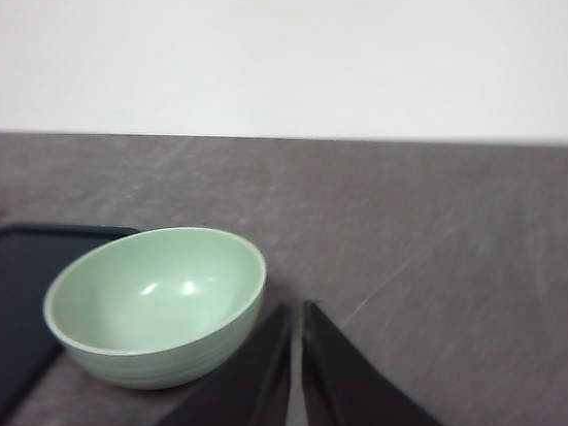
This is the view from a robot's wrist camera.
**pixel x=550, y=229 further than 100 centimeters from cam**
no

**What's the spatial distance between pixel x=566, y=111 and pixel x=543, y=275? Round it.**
about 38 centimeters

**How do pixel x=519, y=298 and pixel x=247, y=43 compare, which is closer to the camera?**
pixel x=519, y=298

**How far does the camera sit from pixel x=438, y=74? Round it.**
about 66 centimeters

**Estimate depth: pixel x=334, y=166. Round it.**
about 62 centimeters

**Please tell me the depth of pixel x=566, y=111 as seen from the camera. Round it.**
about 66 centimeters

